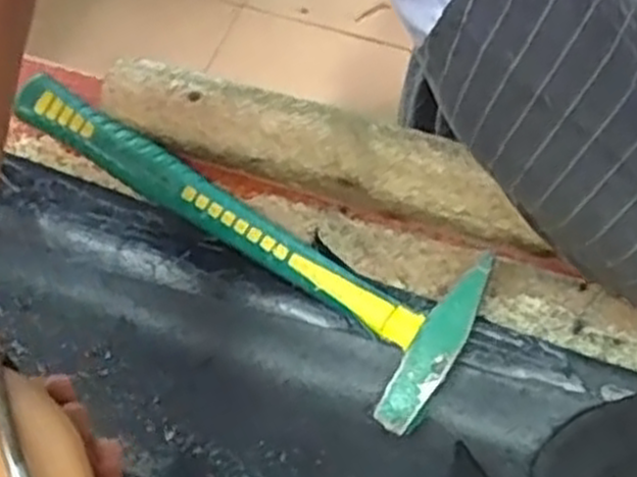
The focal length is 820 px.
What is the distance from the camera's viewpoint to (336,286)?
1.390 feet

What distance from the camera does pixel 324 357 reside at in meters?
0.436

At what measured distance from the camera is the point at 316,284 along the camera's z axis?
0.425 m

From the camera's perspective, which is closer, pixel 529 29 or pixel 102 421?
pixel 529 29

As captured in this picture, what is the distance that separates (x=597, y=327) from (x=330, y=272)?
0.144 metres

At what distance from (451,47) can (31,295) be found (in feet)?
0.977

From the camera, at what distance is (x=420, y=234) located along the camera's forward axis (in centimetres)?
45.5

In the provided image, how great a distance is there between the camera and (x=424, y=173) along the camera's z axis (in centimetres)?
43.5

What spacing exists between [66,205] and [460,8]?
291mm

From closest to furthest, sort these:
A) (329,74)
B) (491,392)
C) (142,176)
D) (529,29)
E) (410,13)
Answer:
(529,29)
(410,13)
(491,392)
(142,176)
(329,74)

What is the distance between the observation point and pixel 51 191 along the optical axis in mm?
481

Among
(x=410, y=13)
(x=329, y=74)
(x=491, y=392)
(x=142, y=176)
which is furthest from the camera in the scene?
(x=329, y=74)

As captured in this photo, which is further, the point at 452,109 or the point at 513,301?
the point at 513,301

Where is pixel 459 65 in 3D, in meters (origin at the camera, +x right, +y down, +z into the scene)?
(0.050, -0.061, 0.287)

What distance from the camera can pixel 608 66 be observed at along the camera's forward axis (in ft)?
0.784

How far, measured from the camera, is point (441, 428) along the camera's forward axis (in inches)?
16.49

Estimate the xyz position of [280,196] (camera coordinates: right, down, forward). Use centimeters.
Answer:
(-2.2, -2.5, 47.3)

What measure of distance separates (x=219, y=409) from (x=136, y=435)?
4.6 centimetres

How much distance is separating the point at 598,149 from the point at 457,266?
0.613 ft

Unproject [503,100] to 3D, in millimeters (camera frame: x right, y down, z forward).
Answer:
(63, -47, 277)

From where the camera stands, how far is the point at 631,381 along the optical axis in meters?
0.405

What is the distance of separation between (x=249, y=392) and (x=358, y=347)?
0.063m

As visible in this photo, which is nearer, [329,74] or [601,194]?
[601,194]
